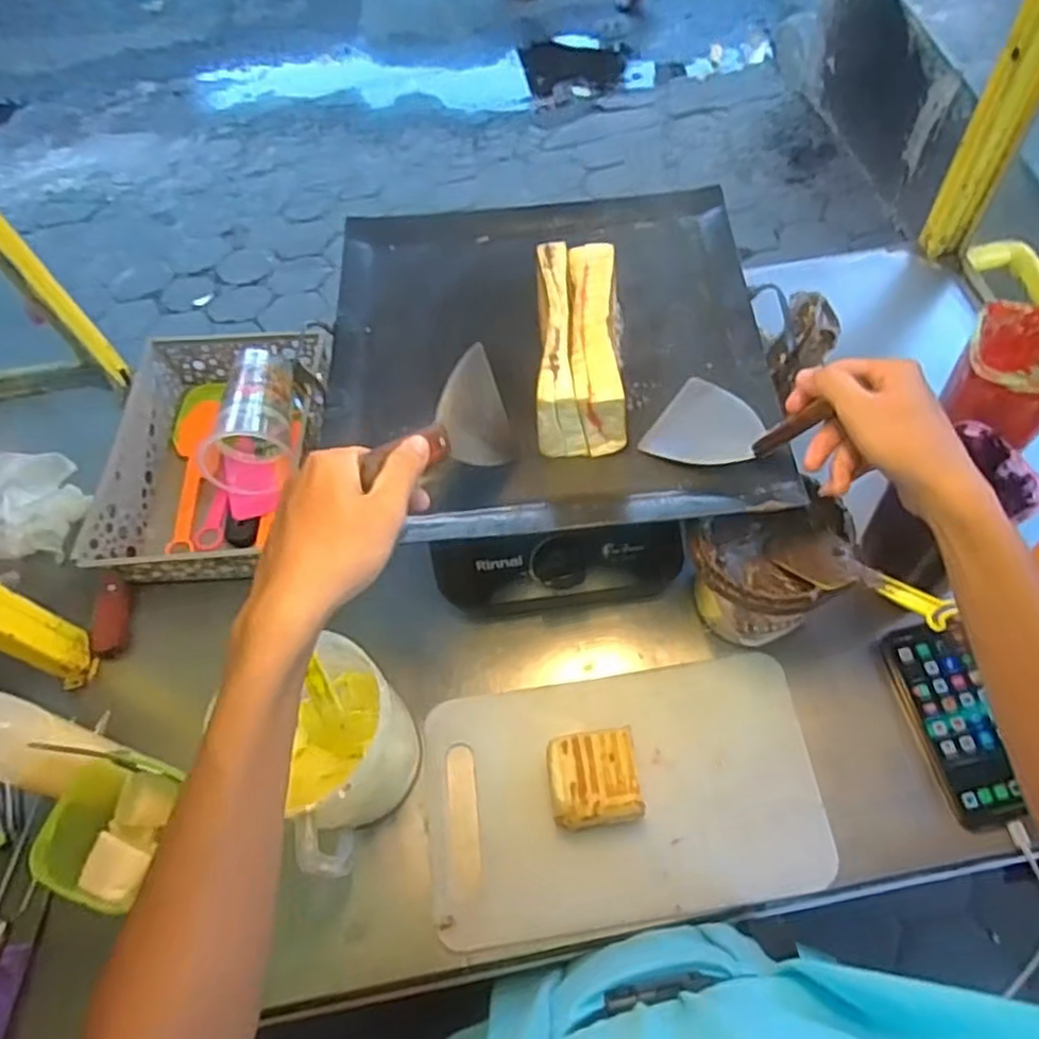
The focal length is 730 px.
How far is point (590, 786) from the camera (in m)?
0.581
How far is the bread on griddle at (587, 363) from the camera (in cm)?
62.9
